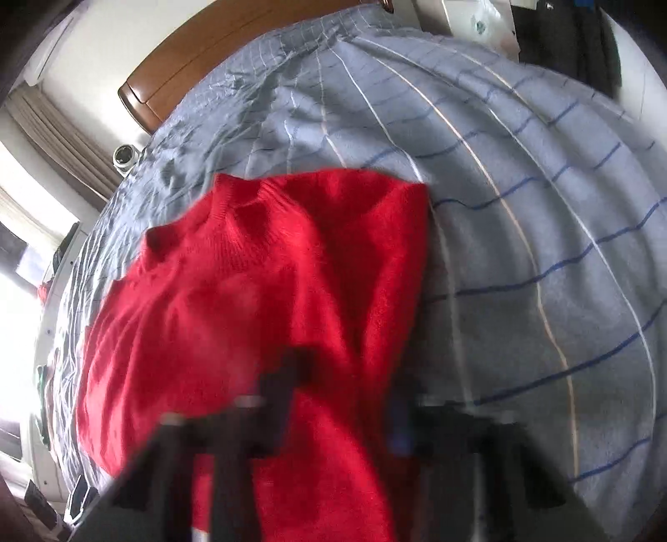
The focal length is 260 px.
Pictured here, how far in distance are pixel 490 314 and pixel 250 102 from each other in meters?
0.515

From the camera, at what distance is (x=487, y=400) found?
8.0cm

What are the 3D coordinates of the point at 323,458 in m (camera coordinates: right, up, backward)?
(-0.005, -0.068, -0.084)

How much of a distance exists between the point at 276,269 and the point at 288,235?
0.073 ft

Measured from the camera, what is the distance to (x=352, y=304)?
0.375 feet

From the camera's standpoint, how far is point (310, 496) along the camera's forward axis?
7.6cm

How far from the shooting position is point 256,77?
698 millimetres

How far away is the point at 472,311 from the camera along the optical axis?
0.328 feet

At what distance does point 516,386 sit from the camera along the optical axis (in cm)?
7.8

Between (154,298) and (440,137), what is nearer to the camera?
(440,137)

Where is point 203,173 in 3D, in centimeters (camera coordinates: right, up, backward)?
(-16.6, 13.9, -26.7)

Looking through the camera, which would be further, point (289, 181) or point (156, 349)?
point (289, 181)

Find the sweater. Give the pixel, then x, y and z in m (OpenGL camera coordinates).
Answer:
(250, 271), at (-0.051, 0.008, -0.147)

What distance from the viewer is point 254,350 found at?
0.384ft

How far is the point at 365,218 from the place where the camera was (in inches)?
5.16

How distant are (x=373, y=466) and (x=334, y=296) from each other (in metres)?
0.073

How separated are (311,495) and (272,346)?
0.233ft

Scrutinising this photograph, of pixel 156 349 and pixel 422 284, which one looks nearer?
pixel 422 284
